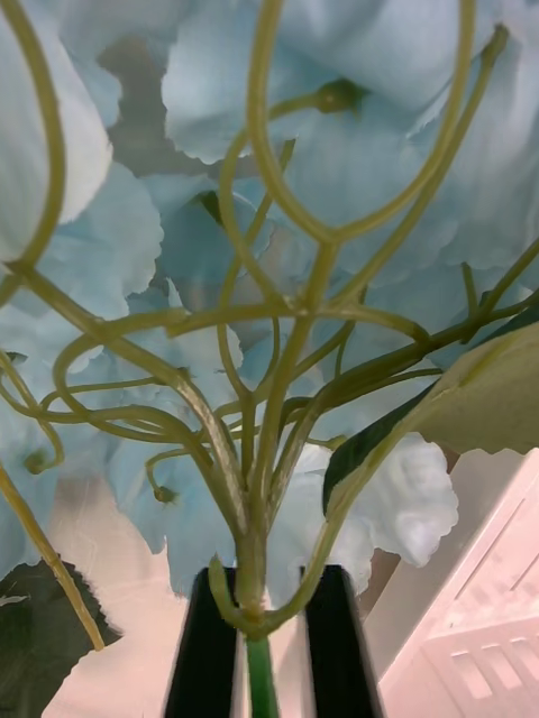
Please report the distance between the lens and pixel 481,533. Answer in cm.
15.1 cm
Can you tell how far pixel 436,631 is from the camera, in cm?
24.8 cm
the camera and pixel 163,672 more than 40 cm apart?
no
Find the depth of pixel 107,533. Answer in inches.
5.9 in
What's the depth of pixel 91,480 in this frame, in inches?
5.2 in
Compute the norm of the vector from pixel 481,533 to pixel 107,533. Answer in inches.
5.1 in
